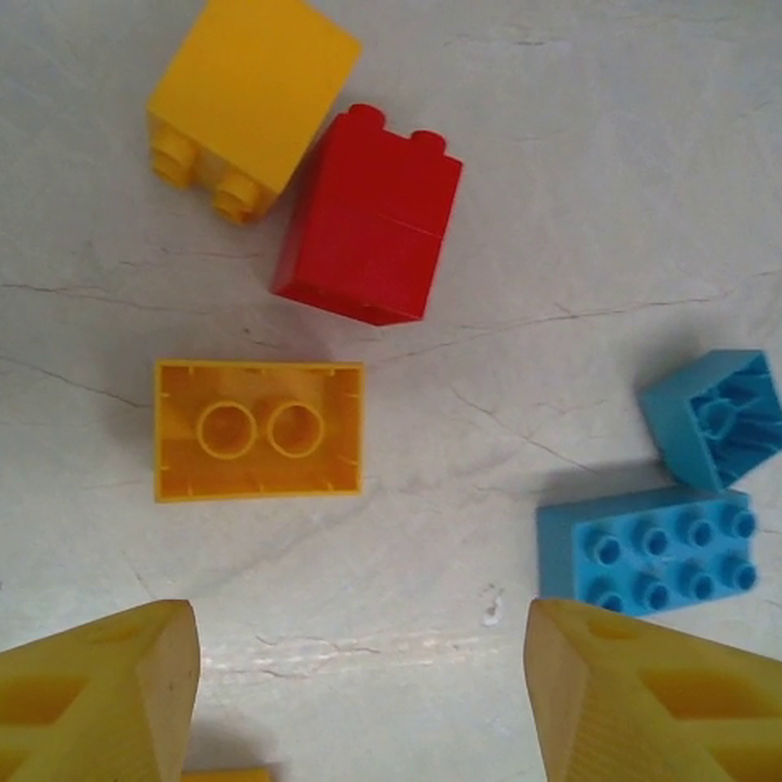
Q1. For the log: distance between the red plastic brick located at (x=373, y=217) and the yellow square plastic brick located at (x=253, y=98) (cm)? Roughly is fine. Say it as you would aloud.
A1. three centimetres

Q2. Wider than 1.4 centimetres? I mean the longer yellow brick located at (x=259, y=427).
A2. yes

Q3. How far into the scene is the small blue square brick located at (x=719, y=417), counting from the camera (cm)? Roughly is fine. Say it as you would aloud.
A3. twenty centimetres

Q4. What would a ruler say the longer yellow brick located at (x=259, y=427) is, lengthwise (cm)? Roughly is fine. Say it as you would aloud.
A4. five centimetres

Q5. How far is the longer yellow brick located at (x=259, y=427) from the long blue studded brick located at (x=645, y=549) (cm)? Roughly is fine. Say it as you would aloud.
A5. eleven centimetres

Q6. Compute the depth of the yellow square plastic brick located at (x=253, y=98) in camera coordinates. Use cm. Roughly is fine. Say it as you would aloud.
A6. thirteen centimetres

